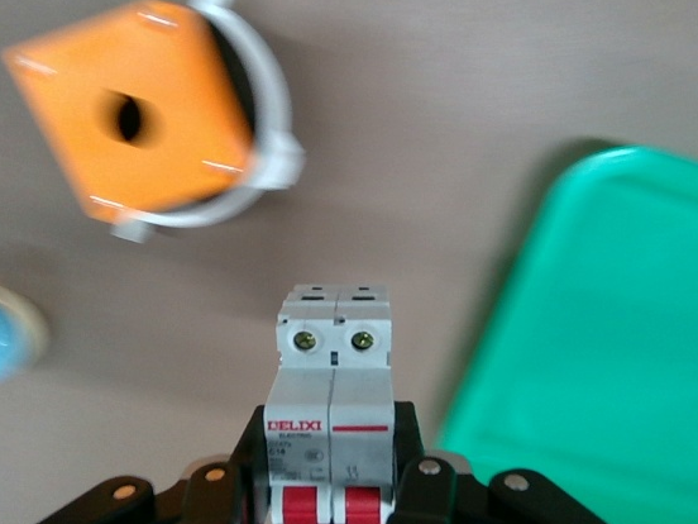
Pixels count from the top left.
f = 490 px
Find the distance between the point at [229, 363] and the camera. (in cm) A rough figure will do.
34 centimetres from the camera.
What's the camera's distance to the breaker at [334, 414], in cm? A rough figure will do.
Roughly 13 centimetres from the viewpoint.
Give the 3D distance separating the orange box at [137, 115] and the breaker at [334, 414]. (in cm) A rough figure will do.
Somewhere around 16 centimetres.
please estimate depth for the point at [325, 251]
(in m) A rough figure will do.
It's 0.30 metres away.
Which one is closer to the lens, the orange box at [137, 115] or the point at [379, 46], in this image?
The orange box at [137, 115] is closer.
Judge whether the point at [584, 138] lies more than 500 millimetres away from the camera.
no
